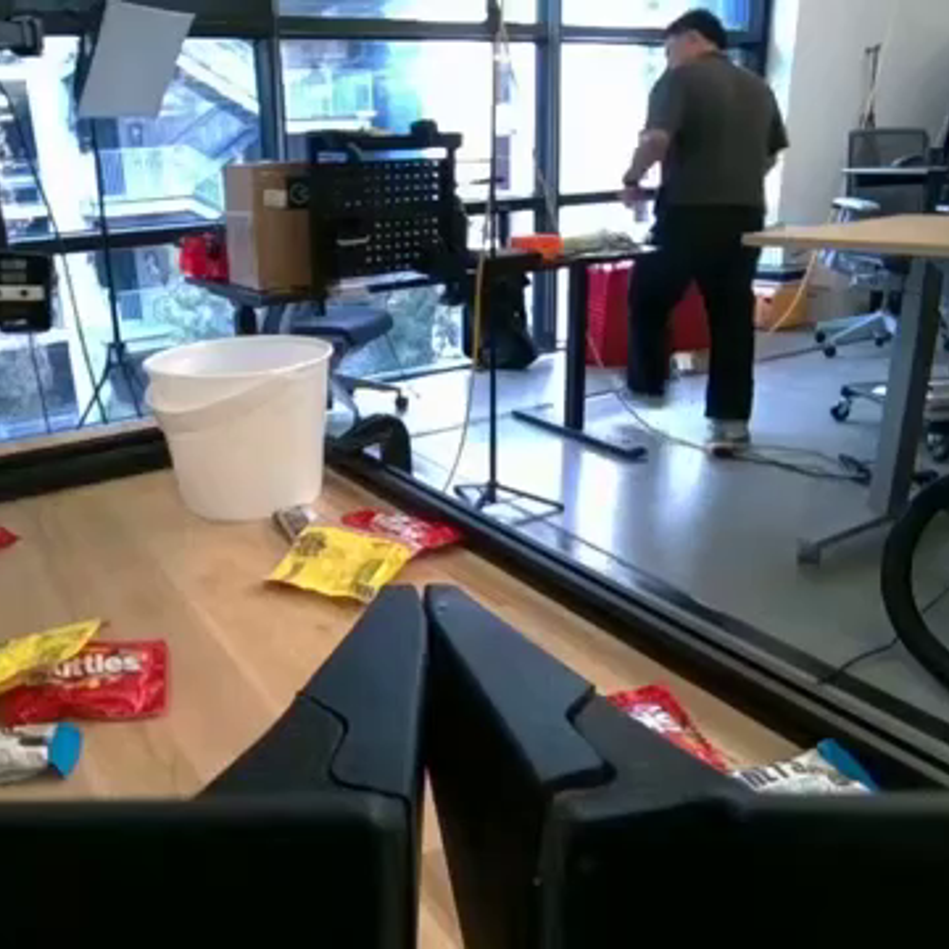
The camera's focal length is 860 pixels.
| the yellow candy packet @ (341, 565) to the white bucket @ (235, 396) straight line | 14.7 cm |
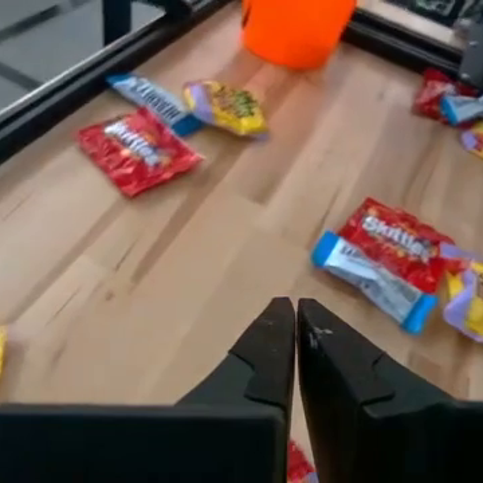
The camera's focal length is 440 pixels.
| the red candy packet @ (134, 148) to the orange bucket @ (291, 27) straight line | 23.2 cm |
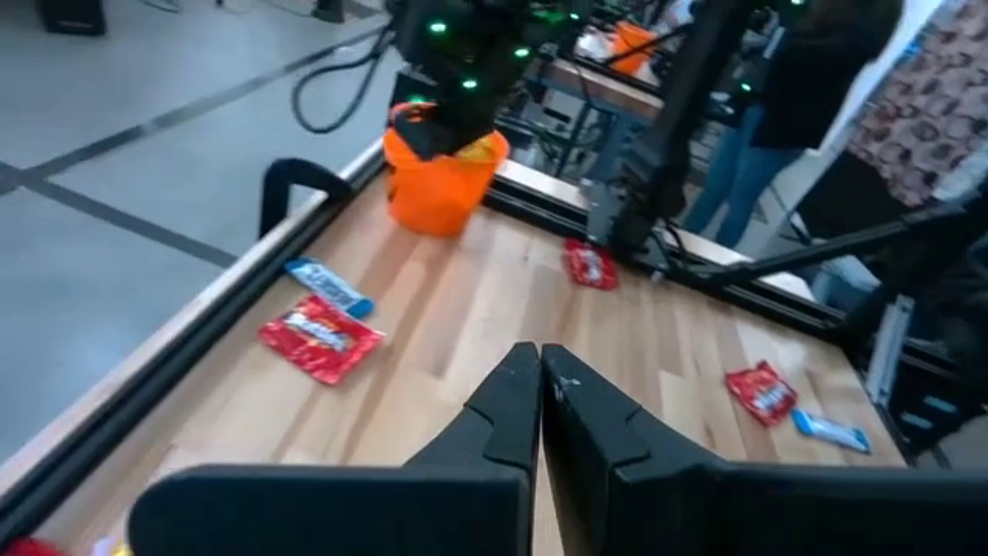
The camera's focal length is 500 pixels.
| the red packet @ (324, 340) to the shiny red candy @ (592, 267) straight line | 37.1 cm |
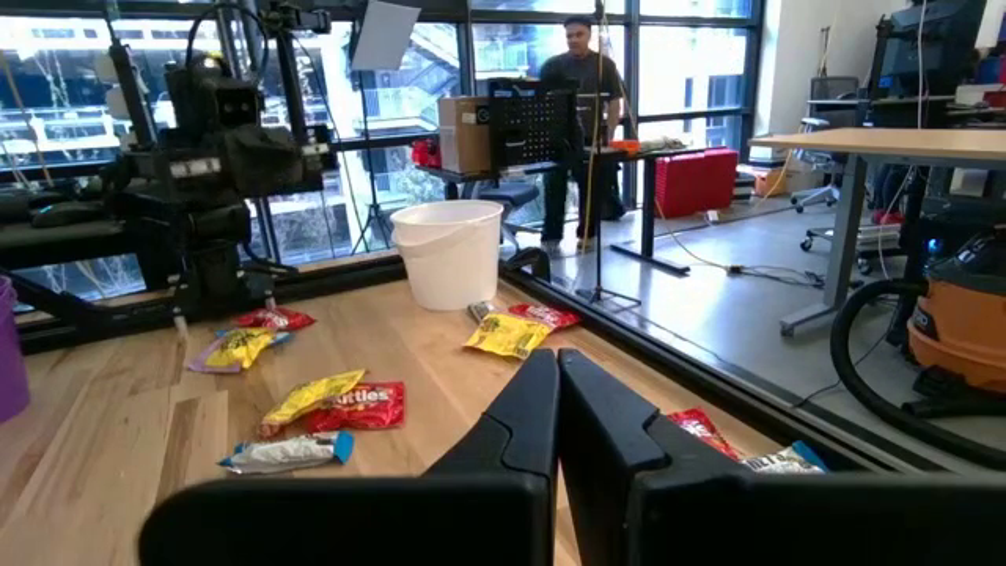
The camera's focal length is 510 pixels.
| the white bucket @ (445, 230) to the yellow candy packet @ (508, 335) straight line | 14.9 cm |
